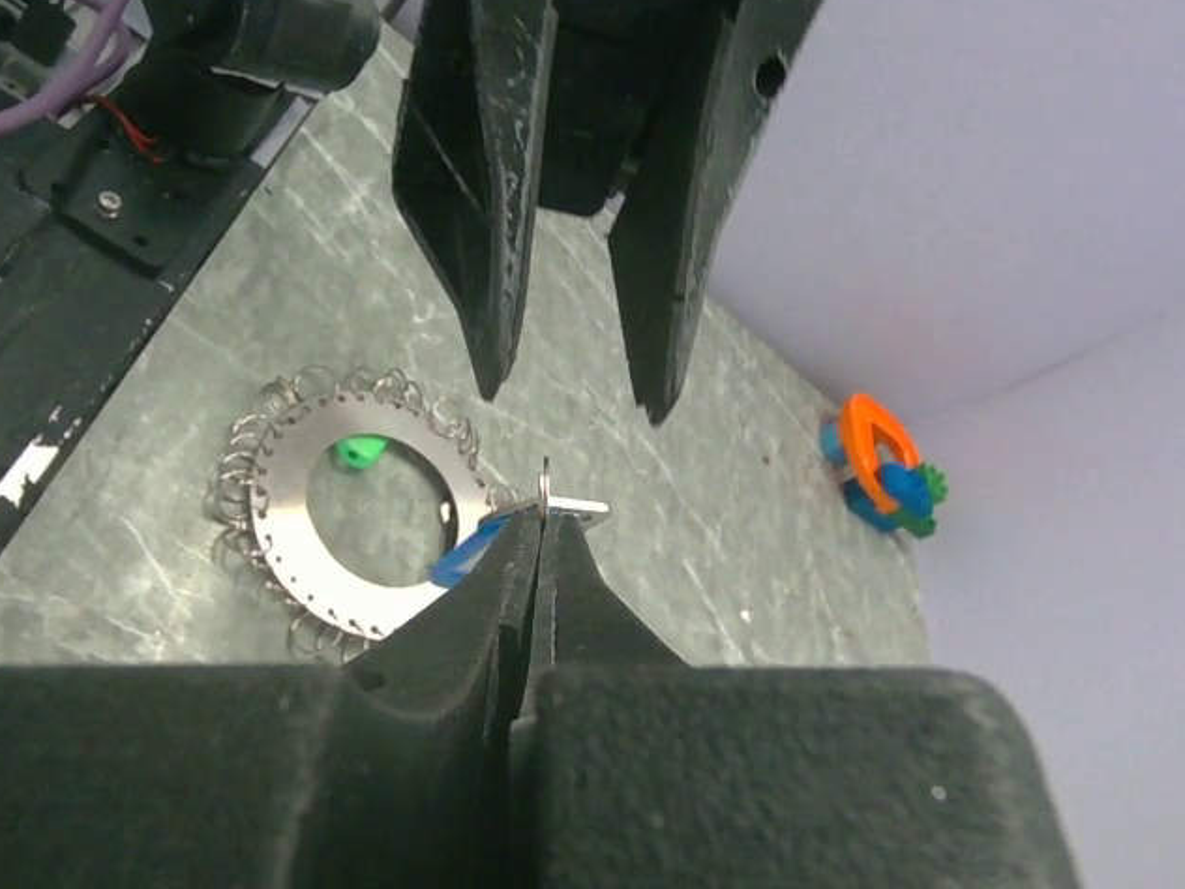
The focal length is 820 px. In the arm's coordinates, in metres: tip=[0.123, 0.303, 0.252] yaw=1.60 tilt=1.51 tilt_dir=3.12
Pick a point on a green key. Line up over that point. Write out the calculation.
Green key: at (360, 449)
Spot straight below the gripper: (127, 772)
Offset right in the picture ≈ 0.064 m
Offset up in the picture ≈ 0.171 m
Picture right, in the arm's axes = (cos(yaw), sin(yaw)) = (cos(1.60), sin(1.60)) = (-0.029, 1.000)
Picture up, in the arm's axes = (-sin(yaw), cos(yaw)) = (-1.000, -0.029)
Move = offset right × picture right + offset up × picture up = 0.064 × (-0.029, 1.000) + 0.171 × (-1.000, -0.029) = (-0.173, 0.059) m
Goal = tip + move = (0.123, 0.303) + (-0.173, 0.059) = (-0.050, 0.362) m
Length of the move = √((-0.173)² + 0.059²) = 0.183 m
Already lined up (within 0.02 m)? 0.183 ≥ 0.02, so no
